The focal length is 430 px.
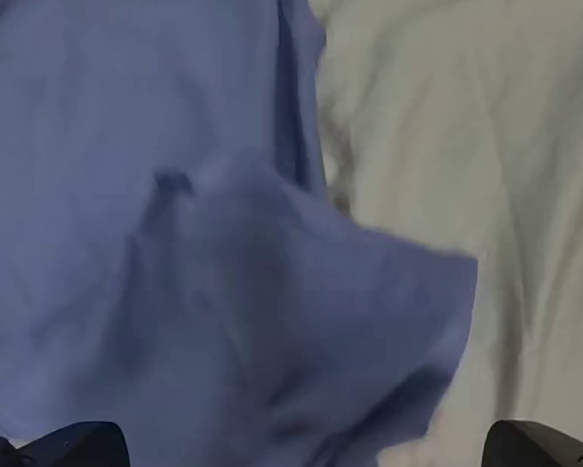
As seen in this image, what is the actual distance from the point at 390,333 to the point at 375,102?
4.44 inches

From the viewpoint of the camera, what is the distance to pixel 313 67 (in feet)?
0.716

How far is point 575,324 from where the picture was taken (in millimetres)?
142

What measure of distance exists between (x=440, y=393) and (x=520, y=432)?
0.206ft

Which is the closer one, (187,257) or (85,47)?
(187,257)

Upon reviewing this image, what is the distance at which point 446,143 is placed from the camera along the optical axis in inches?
7.24

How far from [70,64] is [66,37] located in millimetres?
49

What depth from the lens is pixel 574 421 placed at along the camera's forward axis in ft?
0.423

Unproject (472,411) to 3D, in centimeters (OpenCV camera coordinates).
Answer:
(6.9, 6.8, 14.5)

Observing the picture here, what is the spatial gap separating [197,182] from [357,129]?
0.266 feet

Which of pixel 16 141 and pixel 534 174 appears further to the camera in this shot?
pixel 16 141

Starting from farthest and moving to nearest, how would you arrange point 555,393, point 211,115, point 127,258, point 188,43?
point 188,43
point 211,115
point 127,258
point 555,393

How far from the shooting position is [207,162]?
20.5cm

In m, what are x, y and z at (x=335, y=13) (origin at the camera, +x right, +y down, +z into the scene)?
(0.026, -0.135, 0.239)

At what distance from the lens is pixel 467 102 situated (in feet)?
0.627

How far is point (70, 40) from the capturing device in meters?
0.306

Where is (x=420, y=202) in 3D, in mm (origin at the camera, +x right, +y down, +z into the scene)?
(55, -14, 175)

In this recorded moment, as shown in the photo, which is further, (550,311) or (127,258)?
(127,258)

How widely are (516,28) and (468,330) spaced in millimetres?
178

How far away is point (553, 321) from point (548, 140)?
86 mm

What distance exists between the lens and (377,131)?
194 millimetres

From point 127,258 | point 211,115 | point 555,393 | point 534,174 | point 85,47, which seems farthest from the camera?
point 85,47

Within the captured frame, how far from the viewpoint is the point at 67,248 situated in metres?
0.206
